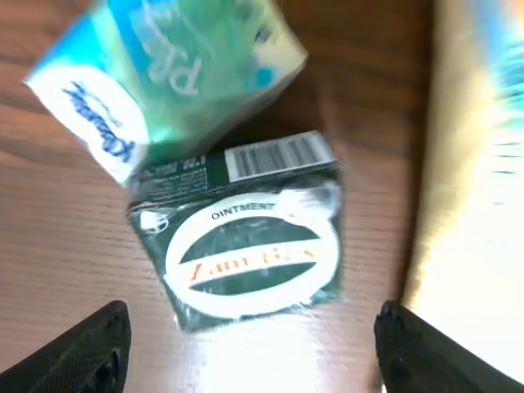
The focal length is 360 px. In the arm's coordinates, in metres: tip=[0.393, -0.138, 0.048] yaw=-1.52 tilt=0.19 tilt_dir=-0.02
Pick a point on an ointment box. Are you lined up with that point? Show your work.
Ointment box: at (241, 246)
Where the gripper would land: (245, 267)
Gap right in the image ≈ -0.002 m
Gap up in the image ≈ 0.008 m
Image right, in the arm's axes = (cos(yaw), sin(yaw)) = (cos(-1.52), sin(-1.52)) = (0.051, -0.999)
Image up, in the arm's axes = (-sin(yaw), cos(yaw)) = (0.999, 0.051)
Move = gap right × image right + gap up × image up = -0.002 × (0.051, -0.999) + 0.008 × (0.999, 0.051) = (0.008, 0.002) m
Target = tip + move = (0.393, -0.138) + (0.008, 0.002) = (0.401, -0.136) m
Distance to move = √(0.008² + 0.002²) = 0.008 m
Lined up (within 0.02 m)? 0.008 < 0.02, so yes
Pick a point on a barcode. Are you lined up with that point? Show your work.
Barcode: at (273, 161)
Where the gripper would land: (245, 267)
Gap right in the image ≈ 0.009 m
Gap up in the image ≈ 0.039 m
Image right, in the arm's axes = (cos(yaw), sin(yaw)) = (cos(-1.52), sin(-1.52)) = (0.051, -0.999)
Image up, in the arm's axes = (-sin(yaw), cos(yaw)) = (0.999, 0.051)
Move = gap right × image right + gap up × image up = 0.009 × (0.051, -0.999) + 0.039 × (0.999, 0.051) = (0.039, -0.007) m
Target = tip + move = (0.393, -0.138) + (0.039, -0.007) = (0.432, -0.145) m
Distance to move = √(0.039² + (-0.007)²) = 0.040 m
Lined up (within 0.02 m)? 0.040 ≥ 0.02, so no
